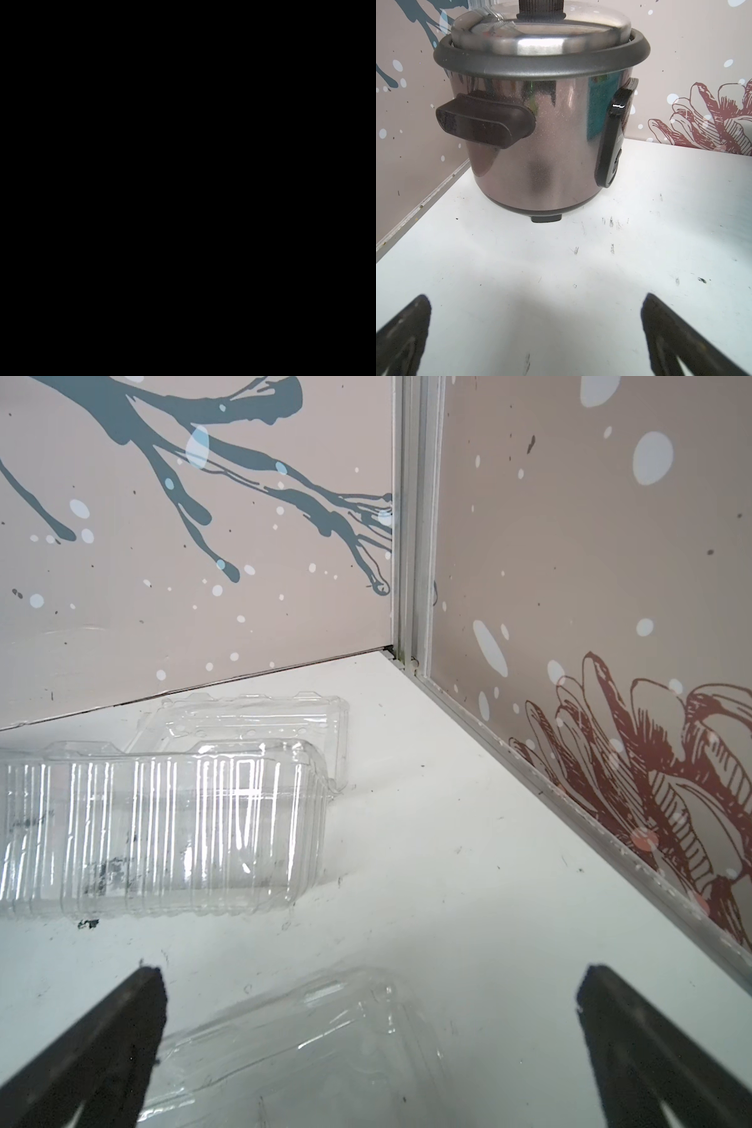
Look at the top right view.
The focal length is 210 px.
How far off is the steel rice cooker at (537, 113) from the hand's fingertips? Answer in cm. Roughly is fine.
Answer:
It measures 12 cm.
